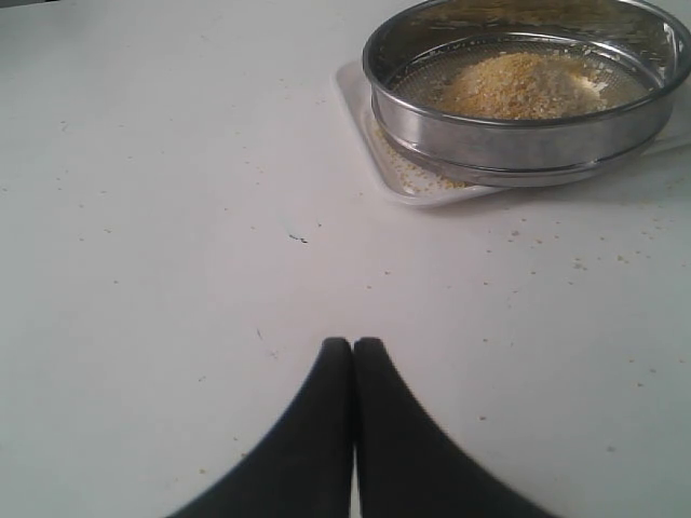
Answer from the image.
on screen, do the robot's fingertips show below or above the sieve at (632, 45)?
below
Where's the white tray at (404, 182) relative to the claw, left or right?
right
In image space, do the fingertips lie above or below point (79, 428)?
above
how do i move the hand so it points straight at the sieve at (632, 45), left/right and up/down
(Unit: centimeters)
right 20.8 cm and up 6.4 cm
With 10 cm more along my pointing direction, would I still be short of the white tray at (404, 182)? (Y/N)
Y
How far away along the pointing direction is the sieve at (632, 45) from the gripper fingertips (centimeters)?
31.3 cm
